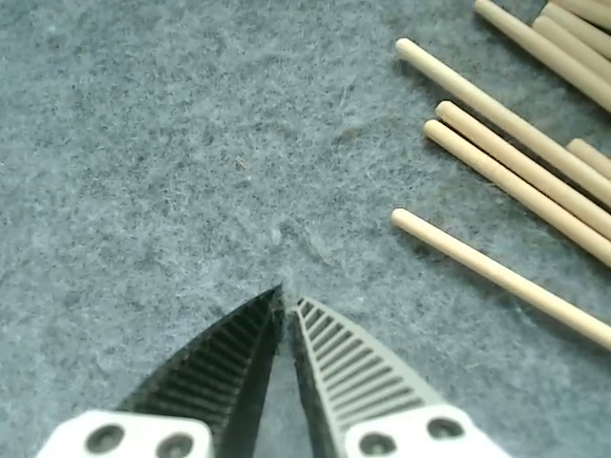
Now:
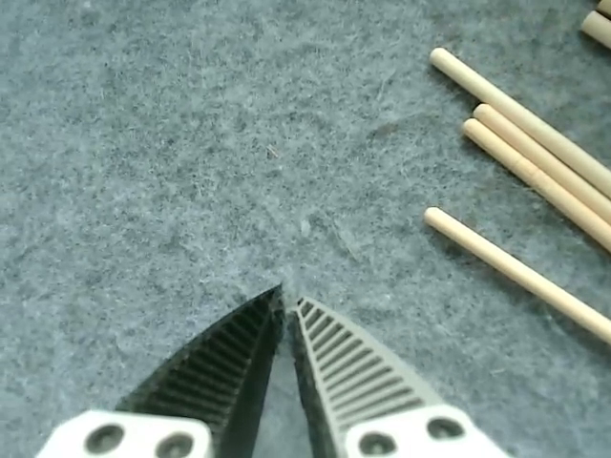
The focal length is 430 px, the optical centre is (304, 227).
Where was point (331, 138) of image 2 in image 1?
[298, 146]
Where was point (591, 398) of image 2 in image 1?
[564, 386]
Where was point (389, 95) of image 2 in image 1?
[351, 101]
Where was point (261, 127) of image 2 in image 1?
[228, 139]
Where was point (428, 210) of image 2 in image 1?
[394, 211]
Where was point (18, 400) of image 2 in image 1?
[3, 425]
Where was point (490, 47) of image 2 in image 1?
[446, 48]
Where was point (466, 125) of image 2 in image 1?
[427, 126]
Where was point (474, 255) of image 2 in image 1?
[443, 253]
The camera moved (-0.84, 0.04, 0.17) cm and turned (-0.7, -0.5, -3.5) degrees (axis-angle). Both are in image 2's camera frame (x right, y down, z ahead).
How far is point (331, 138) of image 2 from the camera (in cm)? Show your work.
Match in image 1: (298, 146)
Lens distortion: small
Corrected for the turn = (298, 146) rotated by (0.7, 0.5, 3.5) degrees = (307, 140)
Shift in x = 307 - 331 = -24 px
Pixels from centre = 307 - 304 = 3 px
Depth = (focal length × move right - pixels from centre × move ahead) / shift = (430 × (-0.84) - 3 × 0.17) / (-24) = (-361.2 - 0.51) / (-24) = -361.71 / (-24) = 15.1 cm
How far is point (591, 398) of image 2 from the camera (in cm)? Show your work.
Match in image 1: (564, 386)
Lens distortion: small
Corrected for the turn = (564, 386) rotated by (0.7, 0.5, 3.5) degrees = (558, 397)
Shift in x = 558 - 591 = -33 px
Pixels from centre = 558 - 304 = 254 px
Depth = (focal length × move right - pixels from centre × move ahead) / shift = (430 × (-0.84) - 254 × 0.17) / (-33) = (-361.2 - 43.18) / (-33) = -404.38 / (-33) = 12.3 cm
